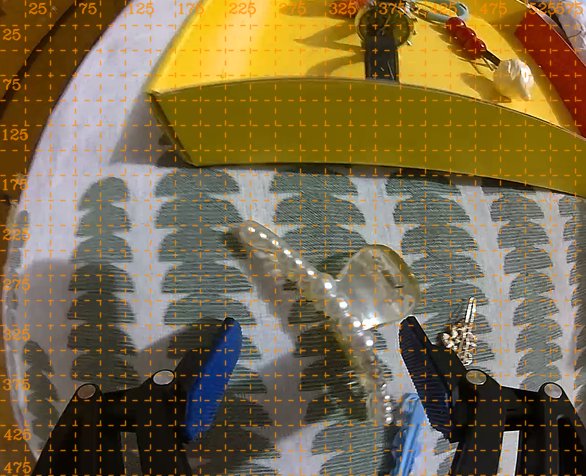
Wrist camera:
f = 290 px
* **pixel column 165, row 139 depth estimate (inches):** 5.9
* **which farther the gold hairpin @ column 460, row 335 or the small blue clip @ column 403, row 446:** gold hairpin
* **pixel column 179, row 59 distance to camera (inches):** 4.1
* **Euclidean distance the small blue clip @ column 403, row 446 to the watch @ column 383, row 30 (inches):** 9.3
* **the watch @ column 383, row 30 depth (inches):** 5.4
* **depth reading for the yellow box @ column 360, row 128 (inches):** 4.5
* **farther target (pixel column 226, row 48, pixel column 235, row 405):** pixel column 226, row 48
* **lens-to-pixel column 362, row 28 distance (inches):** 5.6
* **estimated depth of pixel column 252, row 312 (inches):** 5.1
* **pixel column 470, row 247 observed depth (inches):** 5.5
